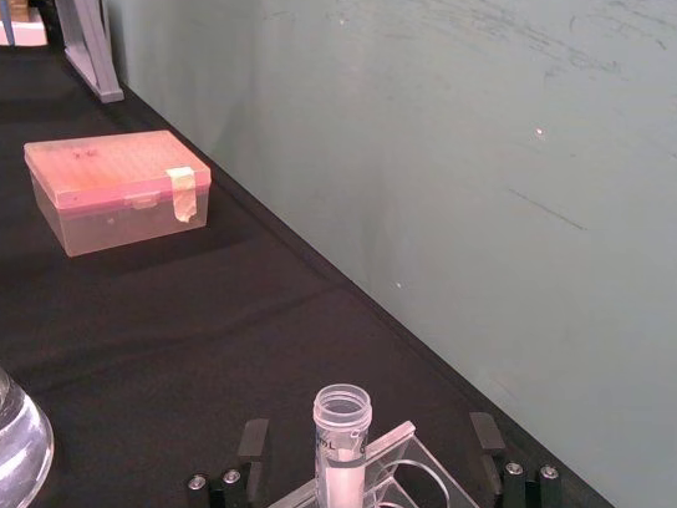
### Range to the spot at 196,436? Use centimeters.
About 27.1cm

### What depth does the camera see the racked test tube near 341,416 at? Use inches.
About 5.9in

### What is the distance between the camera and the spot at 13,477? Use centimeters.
About 21.0cm

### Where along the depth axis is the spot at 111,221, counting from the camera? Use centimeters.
About 36.7cm

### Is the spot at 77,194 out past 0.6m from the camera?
No

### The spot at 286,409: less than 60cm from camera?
Yes

